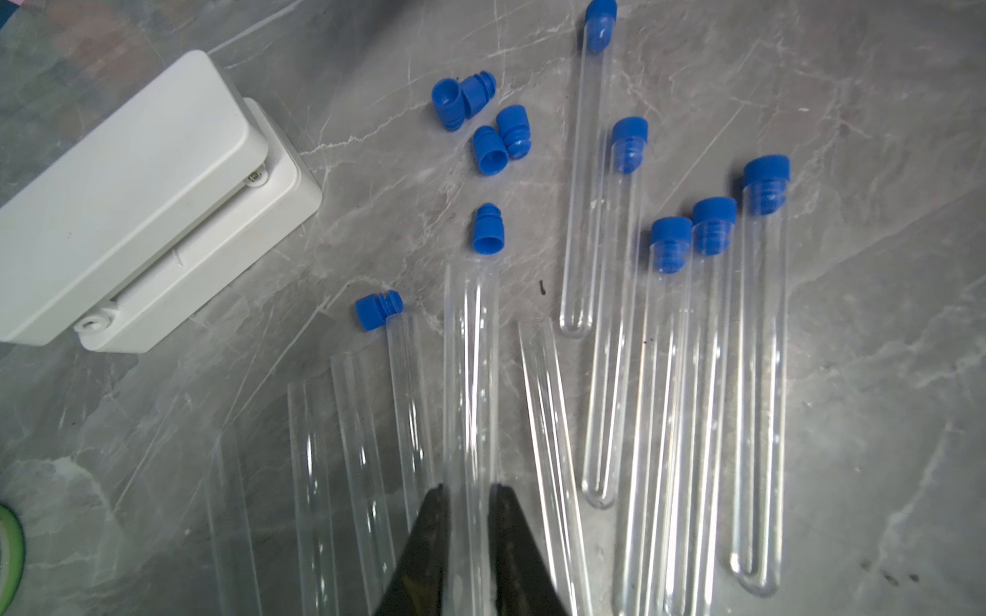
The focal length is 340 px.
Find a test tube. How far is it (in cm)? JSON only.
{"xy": [621, 223], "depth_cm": 16.4}
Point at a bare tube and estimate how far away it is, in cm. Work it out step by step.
Pixel: (470, 276)
Edges: (444, 437), (496, 437)
Span in pixels = 496 − 444 = 52 px
Actual span ≈ 2.5 cm
Distance from the camera = focal length × actual span ÷ span in pixels = 340 × 2.5 ÷ 52 = 16.3 cm
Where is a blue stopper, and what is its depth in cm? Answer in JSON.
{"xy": [511, 118], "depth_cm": 17.0}
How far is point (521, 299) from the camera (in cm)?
16.6
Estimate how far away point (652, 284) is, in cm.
15.6
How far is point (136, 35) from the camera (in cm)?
25.4
